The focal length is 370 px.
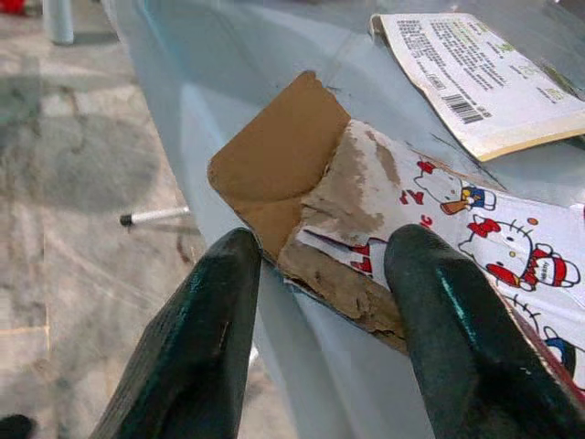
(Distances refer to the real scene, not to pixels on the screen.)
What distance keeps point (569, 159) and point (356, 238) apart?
0.534ft

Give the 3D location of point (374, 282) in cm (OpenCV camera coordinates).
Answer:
(2.2, 1.9, 10.0)

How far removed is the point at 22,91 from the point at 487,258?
4.188ft

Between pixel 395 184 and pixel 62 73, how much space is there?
130.8 centimetres

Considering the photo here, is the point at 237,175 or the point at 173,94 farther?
the point at 173,94

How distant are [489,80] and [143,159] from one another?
0.989 metres

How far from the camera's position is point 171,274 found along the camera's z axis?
867 millimetres

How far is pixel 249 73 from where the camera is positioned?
152 millimetres

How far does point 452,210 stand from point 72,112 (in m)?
1.176

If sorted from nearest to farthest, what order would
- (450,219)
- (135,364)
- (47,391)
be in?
(135,364) → (450,219) → (47,391)

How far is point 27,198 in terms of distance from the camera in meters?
0.864

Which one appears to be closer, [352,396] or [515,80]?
[352,396]

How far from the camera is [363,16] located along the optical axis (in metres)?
0.229

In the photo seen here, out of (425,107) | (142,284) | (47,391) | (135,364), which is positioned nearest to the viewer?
(135,364)

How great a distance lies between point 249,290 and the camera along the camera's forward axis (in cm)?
8.4

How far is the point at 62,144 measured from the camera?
977 mm

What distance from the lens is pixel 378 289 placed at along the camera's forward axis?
98 mm

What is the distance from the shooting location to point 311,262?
0.101 metres

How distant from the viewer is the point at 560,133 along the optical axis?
176 mm

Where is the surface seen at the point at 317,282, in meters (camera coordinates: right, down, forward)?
(0.007, 0.018, 0.098)

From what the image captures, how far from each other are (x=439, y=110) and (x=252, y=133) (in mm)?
108

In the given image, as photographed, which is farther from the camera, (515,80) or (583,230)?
(515,80)

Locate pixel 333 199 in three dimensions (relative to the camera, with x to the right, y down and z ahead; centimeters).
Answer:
(1.3, -0.4, 11.3)
